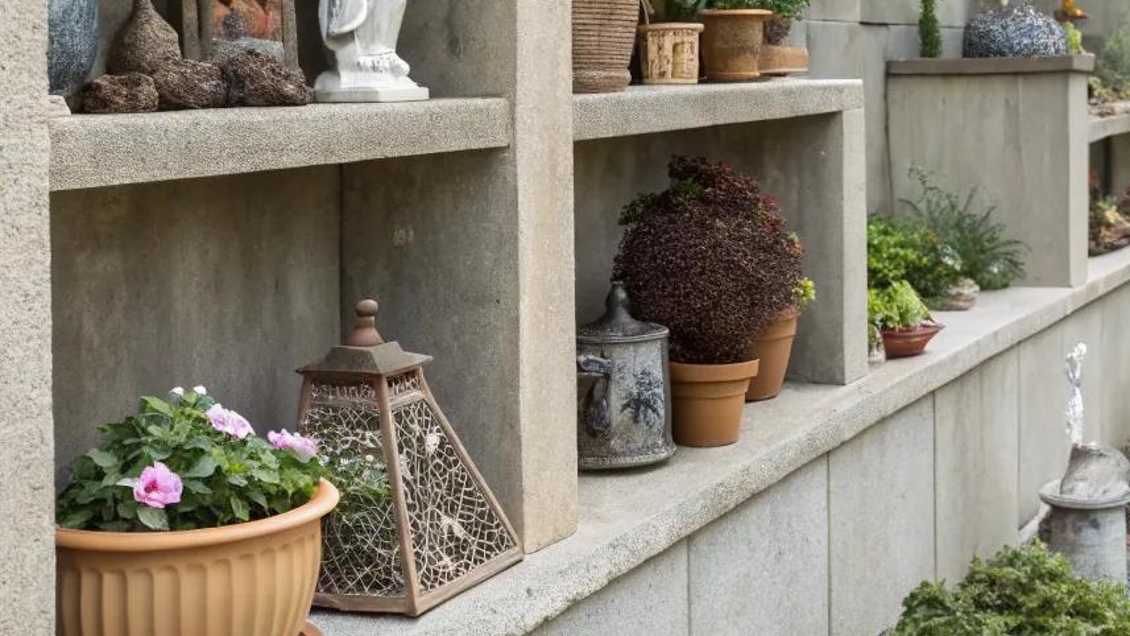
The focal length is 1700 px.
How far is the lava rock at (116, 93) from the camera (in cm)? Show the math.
Endpoints: (75, 100), (158, 97)
Actual span ≈ 11.2 cm
Span in the image = √((158 − 75)² + (100 − 97)²) = 83 px
Depth = focal length × actual span / span in the image = 1700 × 11.2 / 83 = 229.4 cm
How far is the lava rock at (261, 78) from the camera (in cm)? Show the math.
Endpoints: (223, 78), (306, 78)
Actual span ≈ 12.0 cm
Span in the image = 306 − 223 = 83 px
Depth = focal length × actual span / span in the image = 1700 × 12.0 / 83 = 245.8 cm
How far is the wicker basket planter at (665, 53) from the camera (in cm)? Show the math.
Endpoints: (637, 53), (699, 53)
Actual span ≈ 13.7 cm
Span in the image = 699 − 637 = 62 px
Depth = focal length × actual span / span in the image = 1700 × 13.7 / 62 = 375.6 cm
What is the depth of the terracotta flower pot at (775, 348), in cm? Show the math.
Endpoints: (782, 312), (761, 401)
Actual span ≈ 22.1 cm
Span in the image = √((782 − 761)² + (401 − 312)²) = 91 px
Depth = focal length × actual span / span in the image = 1700 × 22.1 / 91 = 412.9 cm
